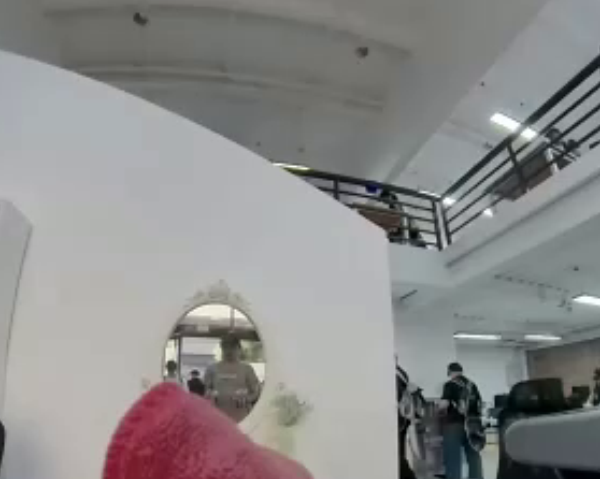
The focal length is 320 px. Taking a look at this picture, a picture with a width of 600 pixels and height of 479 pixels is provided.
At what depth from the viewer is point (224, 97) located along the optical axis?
5.322 m

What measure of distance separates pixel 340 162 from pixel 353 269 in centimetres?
494.8

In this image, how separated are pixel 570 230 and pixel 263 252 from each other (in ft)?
9.102

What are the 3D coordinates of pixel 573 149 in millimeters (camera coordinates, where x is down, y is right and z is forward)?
(-1099, 2773, 2896)

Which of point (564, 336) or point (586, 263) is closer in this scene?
point (586, 263)

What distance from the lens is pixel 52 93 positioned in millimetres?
1830

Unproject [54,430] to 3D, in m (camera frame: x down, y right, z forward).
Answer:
(0.768, -1.093, 1.039)

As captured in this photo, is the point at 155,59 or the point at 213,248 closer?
the point at 213,248

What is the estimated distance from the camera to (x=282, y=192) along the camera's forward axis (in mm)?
1852

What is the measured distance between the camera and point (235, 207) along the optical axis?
1.726 metres

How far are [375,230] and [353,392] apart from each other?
3.085ft

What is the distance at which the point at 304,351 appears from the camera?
4.786ft

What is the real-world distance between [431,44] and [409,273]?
3294mm

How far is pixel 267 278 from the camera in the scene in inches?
62.24

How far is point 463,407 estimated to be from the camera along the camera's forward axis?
3.733 m

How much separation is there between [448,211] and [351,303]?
11.140ft

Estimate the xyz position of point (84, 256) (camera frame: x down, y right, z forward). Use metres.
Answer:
(0.036, -1.035, 1.421)

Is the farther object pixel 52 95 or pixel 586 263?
pixel 586 263

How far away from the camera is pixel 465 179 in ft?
13.878

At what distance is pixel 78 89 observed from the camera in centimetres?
188.6

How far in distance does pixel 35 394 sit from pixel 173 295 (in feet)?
2.606

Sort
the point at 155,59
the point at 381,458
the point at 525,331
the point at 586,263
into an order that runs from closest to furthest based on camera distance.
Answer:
the point at 381,458
the point at 586,263
the point at 155,59
the point at 525,331

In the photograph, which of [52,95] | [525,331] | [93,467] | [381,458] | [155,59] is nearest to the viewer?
[93,467]
